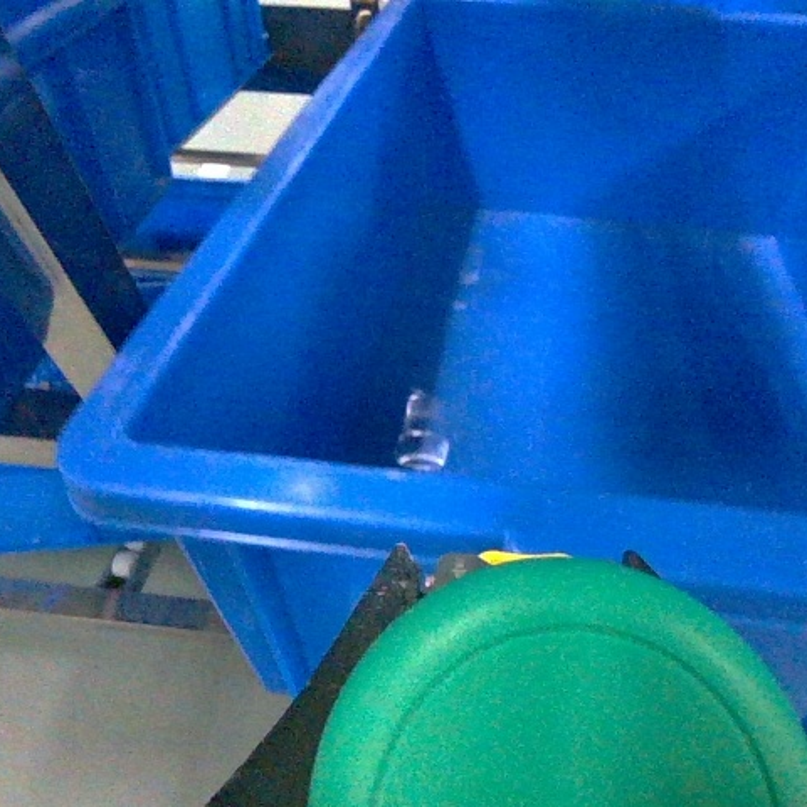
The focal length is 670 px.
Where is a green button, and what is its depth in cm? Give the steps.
Position in the image: (565, 696)
Edge pixels: (347, 683), (775, 683)
Size in the image = 775 - 347 = 428 px
Real size ≈ 4.0 cm
Distance = focal length × real size / size in the image = 670 × 4.0 / 428 = 6.3 cm
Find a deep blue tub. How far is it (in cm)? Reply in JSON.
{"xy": [290, 488], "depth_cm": 16.1}
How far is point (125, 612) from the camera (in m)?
0.788
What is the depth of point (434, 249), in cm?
55.6
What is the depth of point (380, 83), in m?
0.402
